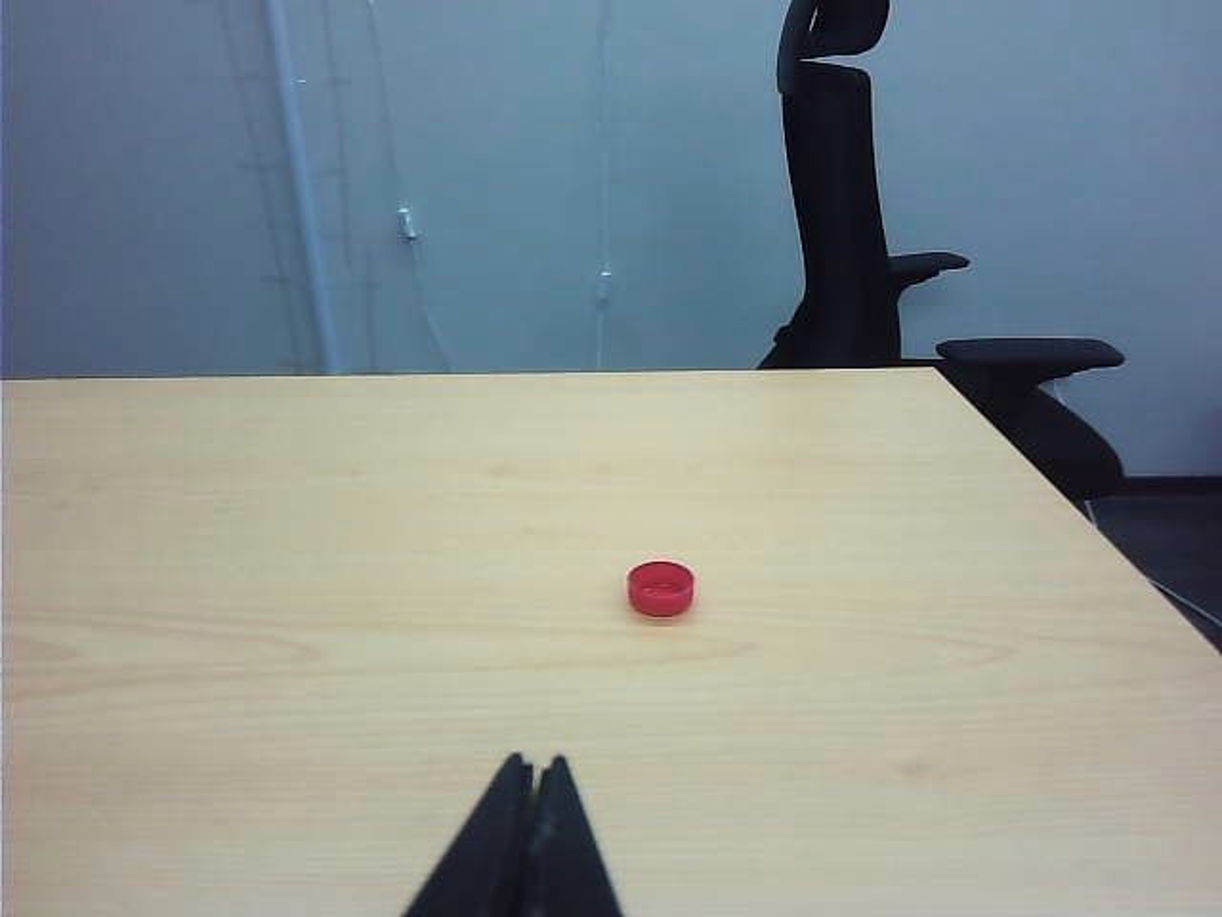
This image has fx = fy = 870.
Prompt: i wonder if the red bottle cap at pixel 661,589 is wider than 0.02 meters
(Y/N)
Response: Y.

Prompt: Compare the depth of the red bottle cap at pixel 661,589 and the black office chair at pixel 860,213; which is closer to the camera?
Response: red bottle cap

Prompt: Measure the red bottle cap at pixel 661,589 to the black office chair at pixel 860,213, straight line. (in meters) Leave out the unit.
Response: 0.953

